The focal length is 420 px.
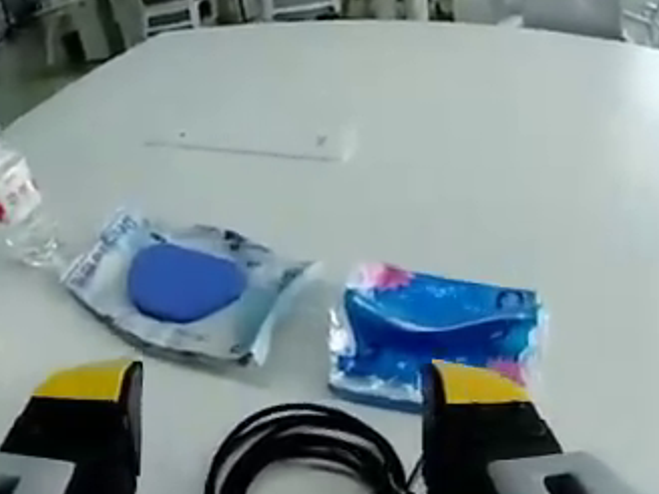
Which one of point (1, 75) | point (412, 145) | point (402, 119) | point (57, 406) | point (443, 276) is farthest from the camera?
point (1, 75)

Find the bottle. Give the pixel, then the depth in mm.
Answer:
(11,189), 305 mm

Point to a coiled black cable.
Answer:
(310, 488)

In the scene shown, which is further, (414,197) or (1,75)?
(1,75)

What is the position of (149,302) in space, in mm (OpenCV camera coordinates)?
(-140, 47, 313)

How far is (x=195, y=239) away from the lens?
0.372 m

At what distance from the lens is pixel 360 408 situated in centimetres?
25.5

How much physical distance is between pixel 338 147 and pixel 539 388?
1.109ft

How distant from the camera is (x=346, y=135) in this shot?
1.631 feet

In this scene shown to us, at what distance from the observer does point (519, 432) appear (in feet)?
0.256

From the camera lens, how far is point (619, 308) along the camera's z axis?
27.8 cm

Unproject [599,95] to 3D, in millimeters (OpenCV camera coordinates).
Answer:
(432, -212, 535)

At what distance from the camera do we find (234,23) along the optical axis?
3219 mm

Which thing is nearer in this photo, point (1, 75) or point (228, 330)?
point (228, 330)

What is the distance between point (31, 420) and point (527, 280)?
0.329m

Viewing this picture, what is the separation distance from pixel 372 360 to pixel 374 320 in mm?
27

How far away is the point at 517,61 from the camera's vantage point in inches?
25.50

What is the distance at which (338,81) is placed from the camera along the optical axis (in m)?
0.623

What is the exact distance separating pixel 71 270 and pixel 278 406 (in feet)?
0.768
